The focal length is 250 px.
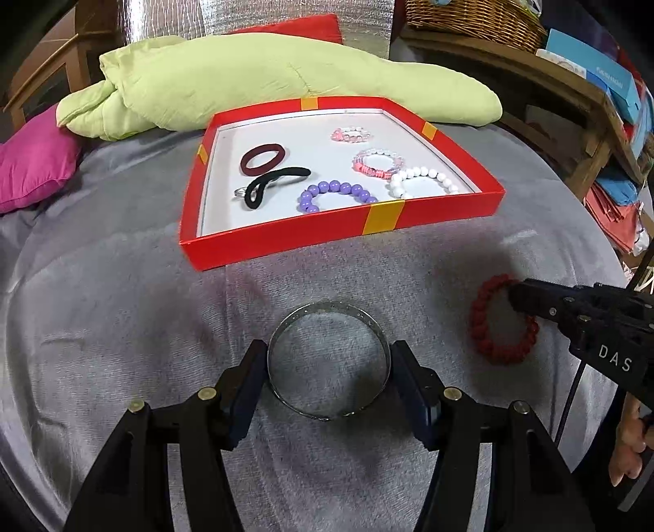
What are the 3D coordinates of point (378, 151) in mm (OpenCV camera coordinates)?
(54, -136, 235)

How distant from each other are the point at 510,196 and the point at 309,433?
0.319m

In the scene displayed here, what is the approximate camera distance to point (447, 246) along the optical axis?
17.2 centimetres

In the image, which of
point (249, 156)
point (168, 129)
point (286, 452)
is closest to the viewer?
point (286, 452)

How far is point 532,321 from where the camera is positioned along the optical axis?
0.131m

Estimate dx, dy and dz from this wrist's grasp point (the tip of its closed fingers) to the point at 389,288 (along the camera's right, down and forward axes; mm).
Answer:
(39, -30, 19)

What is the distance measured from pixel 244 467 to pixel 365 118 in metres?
0.408

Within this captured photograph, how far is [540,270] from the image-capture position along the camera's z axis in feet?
0.534

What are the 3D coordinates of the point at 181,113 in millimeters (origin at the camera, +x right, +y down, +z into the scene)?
(-214, -246, 263)

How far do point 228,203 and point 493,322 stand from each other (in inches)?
8.73

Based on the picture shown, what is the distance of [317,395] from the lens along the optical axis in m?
0.115

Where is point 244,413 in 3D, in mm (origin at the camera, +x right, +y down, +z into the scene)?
(-30, 48, 78)

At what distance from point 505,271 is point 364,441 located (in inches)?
6.26

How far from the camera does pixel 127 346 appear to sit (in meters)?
0.122

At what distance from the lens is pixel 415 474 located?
0.091 meters

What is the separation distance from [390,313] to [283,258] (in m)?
0.077

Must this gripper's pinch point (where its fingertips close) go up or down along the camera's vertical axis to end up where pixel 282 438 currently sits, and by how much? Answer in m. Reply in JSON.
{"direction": "down", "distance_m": 0.041}

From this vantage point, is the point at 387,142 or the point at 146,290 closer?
the point at 146,290

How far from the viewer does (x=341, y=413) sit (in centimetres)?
11.0

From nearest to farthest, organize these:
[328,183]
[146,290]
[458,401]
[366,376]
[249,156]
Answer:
[458,401] < [366,376] < [146,290] < [328,183] < [249,156]

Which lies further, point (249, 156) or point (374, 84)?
point (374, 84)

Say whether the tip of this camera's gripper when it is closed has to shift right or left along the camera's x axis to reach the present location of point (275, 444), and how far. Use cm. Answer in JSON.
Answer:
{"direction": "left", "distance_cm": 2.4}

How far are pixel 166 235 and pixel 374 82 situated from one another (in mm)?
364

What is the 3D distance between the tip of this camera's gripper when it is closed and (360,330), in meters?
0.021

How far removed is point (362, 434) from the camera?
0.341 ft

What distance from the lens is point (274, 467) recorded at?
0.308 ft

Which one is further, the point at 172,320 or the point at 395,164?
the point at 395,164
